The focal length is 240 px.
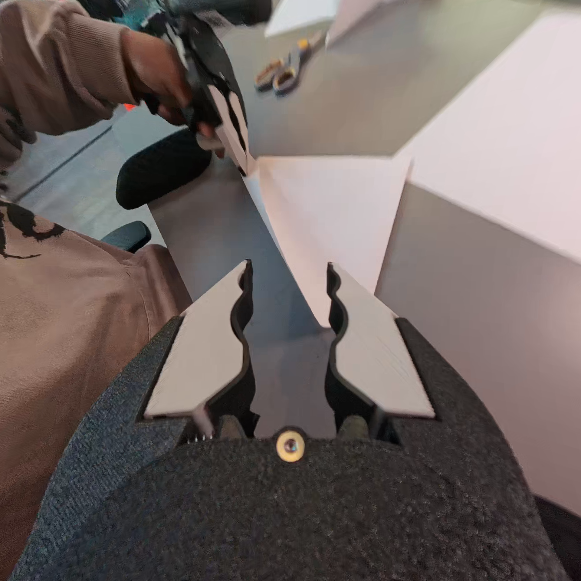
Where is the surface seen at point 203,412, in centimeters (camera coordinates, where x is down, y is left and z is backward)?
(3.1, 2.2, -6.2)

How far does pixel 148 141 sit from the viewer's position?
0.494m

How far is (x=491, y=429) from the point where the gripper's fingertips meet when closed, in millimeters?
116

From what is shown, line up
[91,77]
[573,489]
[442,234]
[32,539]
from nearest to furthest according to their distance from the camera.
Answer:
[32,539] < [573,489] < [442,234] < [91,77]

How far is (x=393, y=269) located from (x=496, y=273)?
0.080 metres

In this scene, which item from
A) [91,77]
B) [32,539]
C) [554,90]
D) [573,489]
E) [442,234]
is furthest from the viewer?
[91,77]

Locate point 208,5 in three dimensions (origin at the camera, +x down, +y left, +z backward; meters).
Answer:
(-0.294, 0.084, -0.252)

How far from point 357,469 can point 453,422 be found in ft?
0.097

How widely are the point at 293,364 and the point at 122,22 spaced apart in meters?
2.881

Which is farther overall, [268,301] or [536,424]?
[268,301]

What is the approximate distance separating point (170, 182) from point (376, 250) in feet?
1.115

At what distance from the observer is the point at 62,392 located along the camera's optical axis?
0.614 feet

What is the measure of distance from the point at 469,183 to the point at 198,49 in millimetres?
324

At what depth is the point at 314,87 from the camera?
38.9 centimetres

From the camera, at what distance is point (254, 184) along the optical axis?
342 millimetres

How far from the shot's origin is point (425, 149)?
277 millimetres

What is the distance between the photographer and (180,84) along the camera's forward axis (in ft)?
0.953

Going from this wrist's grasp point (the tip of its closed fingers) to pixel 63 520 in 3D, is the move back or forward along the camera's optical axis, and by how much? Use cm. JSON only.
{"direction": "back", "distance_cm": 10.8}

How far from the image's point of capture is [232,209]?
0.337 metres

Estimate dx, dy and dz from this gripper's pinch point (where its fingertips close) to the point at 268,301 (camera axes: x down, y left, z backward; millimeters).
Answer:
(26, 24, -110)

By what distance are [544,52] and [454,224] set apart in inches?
9.77

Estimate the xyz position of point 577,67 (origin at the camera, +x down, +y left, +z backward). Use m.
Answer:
(-0.234, -0.301, -0.256)

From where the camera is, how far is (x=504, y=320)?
192 mm

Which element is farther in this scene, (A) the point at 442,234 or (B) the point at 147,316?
(B) the point at 147,316

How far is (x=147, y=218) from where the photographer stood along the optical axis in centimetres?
153.5

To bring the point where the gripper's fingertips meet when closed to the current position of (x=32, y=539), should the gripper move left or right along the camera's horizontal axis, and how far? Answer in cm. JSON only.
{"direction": "left", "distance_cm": 4.5}

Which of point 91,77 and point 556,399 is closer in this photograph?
point 556,399
